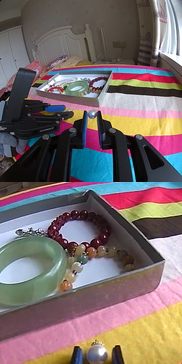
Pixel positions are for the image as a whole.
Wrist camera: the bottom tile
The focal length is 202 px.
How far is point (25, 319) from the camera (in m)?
0.129
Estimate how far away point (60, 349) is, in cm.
13.5
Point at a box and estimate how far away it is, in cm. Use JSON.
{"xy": [20, 314], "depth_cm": 12.4}
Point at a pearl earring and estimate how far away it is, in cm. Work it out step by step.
Pixel: (97, 356)
Edges: (89, 346), (105, 362)
Apparent span = sqrt((105 - 89)^2 + (362 - 346)^2) = 23 px
Physical span ≈ 1.4 cm
Depth = focal length * physical span / apparent span = 202 * 1.4 / 23 = 12.3 cm
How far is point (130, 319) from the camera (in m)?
0.150
